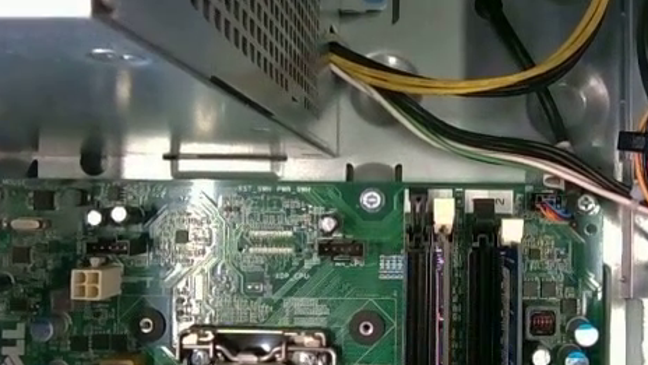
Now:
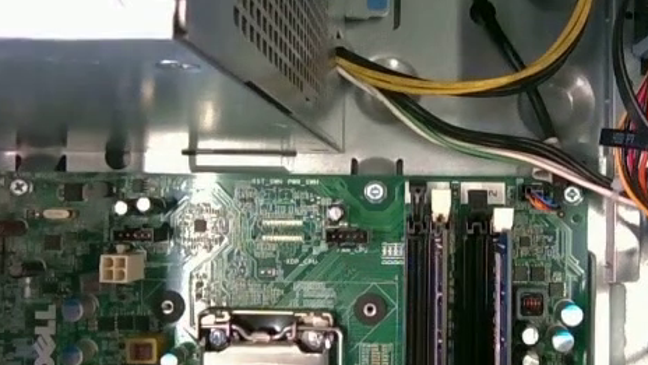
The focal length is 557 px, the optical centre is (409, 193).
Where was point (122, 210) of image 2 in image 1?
[95, 220]
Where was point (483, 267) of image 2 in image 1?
[490, 282]
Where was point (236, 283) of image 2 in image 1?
[221, 299]
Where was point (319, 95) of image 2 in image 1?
[308, 95]
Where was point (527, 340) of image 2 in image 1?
[537, 362]
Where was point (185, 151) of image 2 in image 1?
[166, 156]
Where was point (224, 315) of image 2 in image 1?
[207, 334]
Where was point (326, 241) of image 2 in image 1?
[318, 253]
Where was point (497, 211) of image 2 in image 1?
[506, 222]
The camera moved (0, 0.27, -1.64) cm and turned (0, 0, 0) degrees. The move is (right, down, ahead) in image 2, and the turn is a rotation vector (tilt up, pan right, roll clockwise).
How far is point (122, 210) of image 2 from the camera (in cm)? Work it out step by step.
Same point in image 1: (95, 220)
Lens distortion: small
Without the rotation = (95, 220) rotated by (0, 0, 0) degrees = (95, 220)
Parallax in x = 95 − 122 = -27 px
Pixels from centre = 95 − 409 = -314 px
Depth = (focal length × move right − pixels from centre × move ahead) ÷ parallax = (557 × 0 − (-314) × (-1.64)) ÷ (-27) = (0 − 514.96) ÷ (-27) = -514.96 ÷ (-27) = 19.1 cm
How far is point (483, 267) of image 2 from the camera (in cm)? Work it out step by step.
Same point in image 1: (490, 282)
Lens distortion: small
Without the rotation = (490, 282) rotated by (0, 0, 0) degrees = (490, 282)
Parallax in y = 282 − 267 = 15 px
Pixels from centre = 282 − 193 = 89 px
Depth = (focal length × move down − pixels from centre × move ahead) ÷ parallax = (557 × 0.27 − 89 × (-1.64)) ÷ 15 = (150.39 − (-145.96)) ÷ 15 = 296.35 ÷ 15 = 19.8 cm
